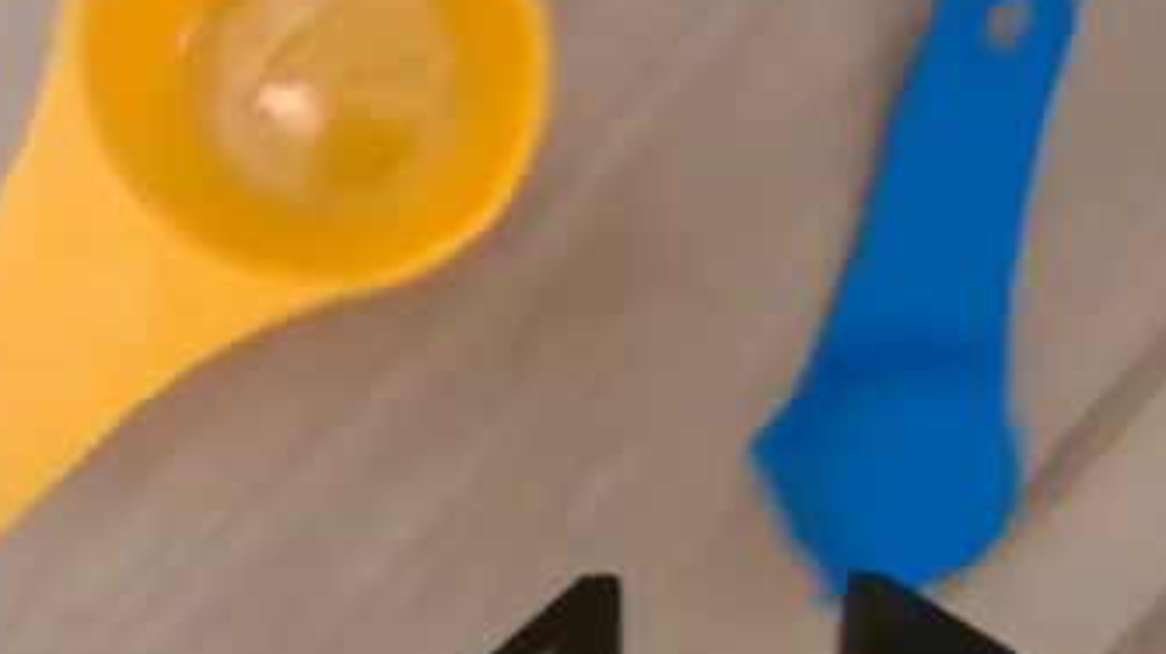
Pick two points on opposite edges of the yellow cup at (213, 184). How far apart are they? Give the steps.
Physical size ~ 6.0 cm
Opposite edges: (38, 108), (417, 272)
Size in the image = sqrt((417 - 38)**2 + (272 - 108)**2) = 413 px
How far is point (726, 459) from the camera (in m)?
0.239
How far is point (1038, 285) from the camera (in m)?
0.246
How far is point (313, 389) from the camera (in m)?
0.219
